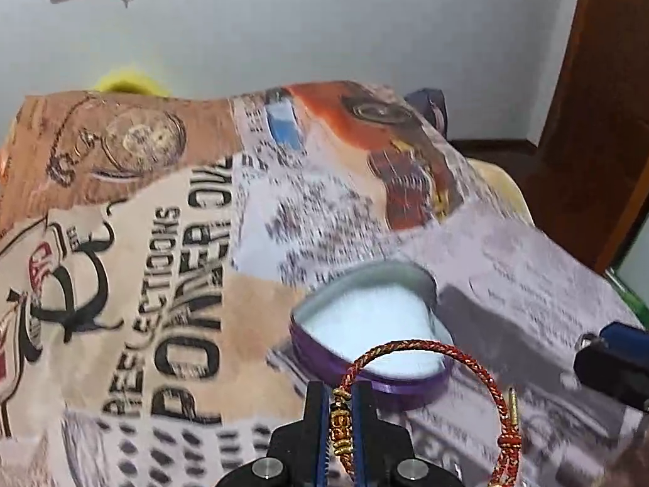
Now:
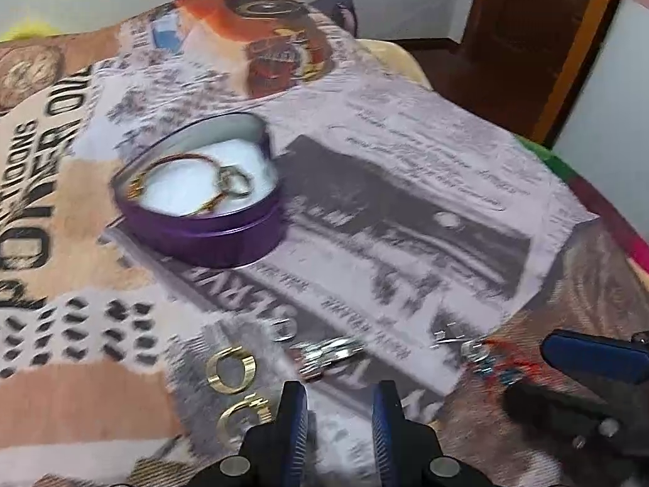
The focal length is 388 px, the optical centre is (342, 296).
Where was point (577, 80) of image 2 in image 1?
out of view
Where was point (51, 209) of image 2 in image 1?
[218, 323]
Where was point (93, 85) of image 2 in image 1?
[238, 184]
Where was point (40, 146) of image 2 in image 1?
[186, 240]
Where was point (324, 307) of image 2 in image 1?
[482, 456]
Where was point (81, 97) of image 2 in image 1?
[226, 195]
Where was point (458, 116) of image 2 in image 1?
[570, 268]
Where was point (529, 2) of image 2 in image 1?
[605, 107]
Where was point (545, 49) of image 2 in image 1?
[618, 157]
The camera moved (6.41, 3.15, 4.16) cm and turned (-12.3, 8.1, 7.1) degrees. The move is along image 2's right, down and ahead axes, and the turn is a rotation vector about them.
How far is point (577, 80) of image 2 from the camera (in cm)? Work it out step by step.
In image 1: out of view, so can't triangulate
Depth: about 85.4 cm
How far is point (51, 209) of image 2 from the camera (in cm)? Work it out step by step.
In image 1: (218, 323)
Lens distortion: too large to triangulate
Depth: about 18.1 cm
